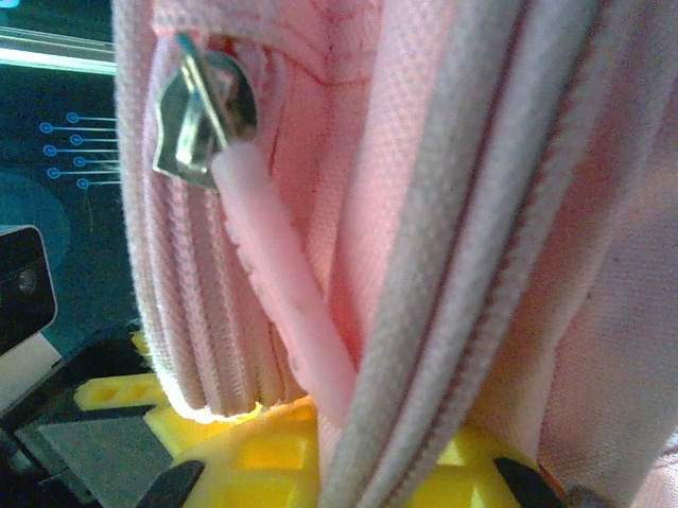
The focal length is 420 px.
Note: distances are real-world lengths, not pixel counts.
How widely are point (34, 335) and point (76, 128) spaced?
67.0 cm

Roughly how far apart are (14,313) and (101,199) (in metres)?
0.65

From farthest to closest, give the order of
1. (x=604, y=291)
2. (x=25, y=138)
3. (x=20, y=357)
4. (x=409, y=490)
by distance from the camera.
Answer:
(x=25, y=138) → (x=20, y=357) → (x=604, y=291) → (x=409, y=490)

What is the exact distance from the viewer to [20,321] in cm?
15.2

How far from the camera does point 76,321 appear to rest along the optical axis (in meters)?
0.69

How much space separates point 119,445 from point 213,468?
9.1 cm

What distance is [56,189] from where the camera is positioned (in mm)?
677

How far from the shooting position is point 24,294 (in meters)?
0.15

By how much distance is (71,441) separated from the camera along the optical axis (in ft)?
0.43

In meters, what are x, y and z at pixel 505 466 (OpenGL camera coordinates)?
(0.024, -0.031, -0.060)

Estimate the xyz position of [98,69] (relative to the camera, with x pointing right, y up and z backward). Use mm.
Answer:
(-406, 311, -699)

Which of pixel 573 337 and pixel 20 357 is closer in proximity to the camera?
pixel 573 337

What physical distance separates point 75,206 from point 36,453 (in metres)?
0.67

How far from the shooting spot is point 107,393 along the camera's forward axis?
144 mm

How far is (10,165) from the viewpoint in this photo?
0.64m

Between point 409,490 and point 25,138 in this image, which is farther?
point 25,138

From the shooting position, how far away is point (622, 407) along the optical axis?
0.268 ft

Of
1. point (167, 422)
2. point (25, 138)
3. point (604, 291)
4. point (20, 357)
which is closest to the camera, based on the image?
point (604, 291)

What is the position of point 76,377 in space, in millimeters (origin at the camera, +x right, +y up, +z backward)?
(-105, -49, -165)

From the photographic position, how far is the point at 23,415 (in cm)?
13.9

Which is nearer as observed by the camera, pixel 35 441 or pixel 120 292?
pixel 35 441

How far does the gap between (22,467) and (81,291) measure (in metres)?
0.64

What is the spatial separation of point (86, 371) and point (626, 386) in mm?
186
